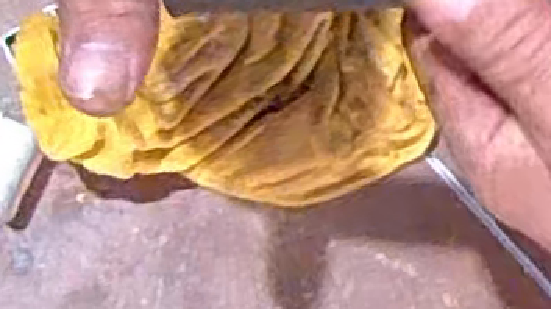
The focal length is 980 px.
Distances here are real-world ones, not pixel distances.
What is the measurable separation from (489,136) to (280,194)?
0.189m

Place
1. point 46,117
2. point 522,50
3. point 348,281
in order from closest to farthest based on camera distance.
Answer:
point 522,50, point 46,117, point 348,281

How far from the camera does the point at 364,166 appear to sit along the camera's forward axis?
0.434 m

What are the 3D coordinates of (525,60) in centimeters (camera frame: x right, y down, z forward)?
(5.6, -2.1, 22.3)

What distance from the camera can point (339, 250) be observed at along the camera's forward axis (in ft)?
1.420

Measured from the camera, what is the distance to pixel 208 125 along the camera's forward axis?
0.417 m

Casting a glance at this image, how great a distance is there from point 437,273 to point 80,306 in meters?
0.157

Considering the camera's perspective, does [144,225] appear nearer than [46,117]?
No

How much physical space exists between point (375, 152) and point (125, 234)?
116 millimetres

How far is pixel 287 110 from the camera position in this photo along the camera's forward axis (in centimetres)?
42.3

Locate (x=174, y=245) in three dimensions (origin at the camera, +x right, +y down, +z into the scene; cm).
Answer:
(-4.5, 4.0, 43.1)

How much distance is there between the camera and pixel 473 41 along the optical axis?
0.230 meters

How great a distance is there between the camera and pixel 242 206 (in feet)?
1.426

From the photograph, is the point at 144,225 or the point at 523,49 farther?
the point at 144,225

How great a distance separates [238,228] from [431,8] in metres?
0.220

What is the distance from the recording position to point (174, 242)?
43.1 cm

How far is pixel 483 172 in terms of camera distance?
9.68 inches

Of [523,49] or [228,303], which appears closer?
[523,49]

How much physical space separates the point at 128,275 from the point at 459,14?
0.241 metres

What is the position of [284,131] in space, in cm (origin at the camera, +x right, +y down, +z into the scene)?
(0.4, -1.0, 42.2)

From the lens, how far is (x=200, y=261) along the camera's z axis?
16.94 inches

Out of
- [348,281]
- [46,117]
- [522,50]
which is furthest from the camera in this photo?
[348,281]
